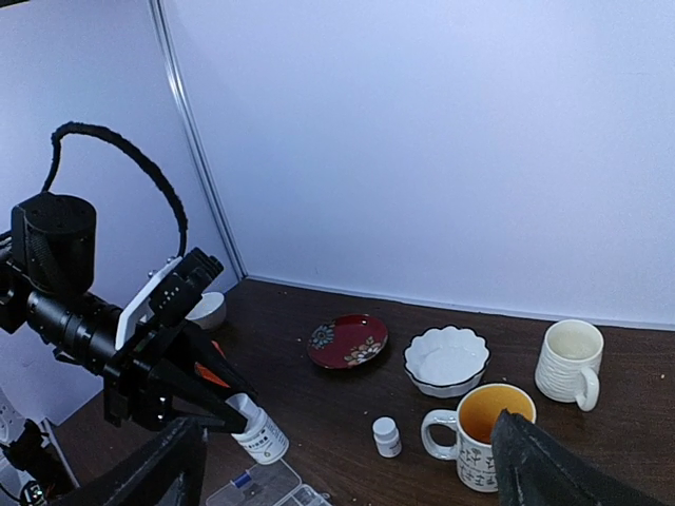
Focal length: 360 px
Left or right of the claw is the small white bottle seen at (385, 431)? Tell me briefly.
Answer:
That's right.
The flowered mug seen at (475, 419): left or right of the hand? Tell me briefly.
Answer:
Right for the flowered mug seen at (475, 419).
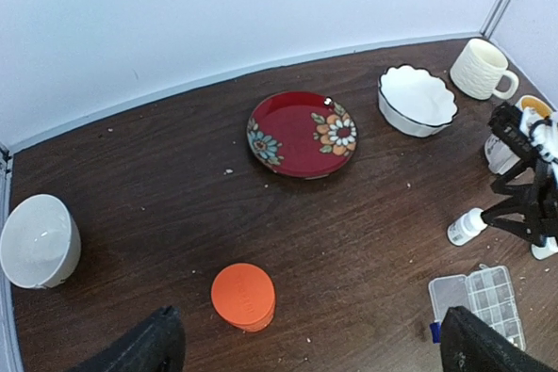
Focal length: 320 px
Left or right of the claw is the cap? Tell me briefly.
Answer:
That's left.
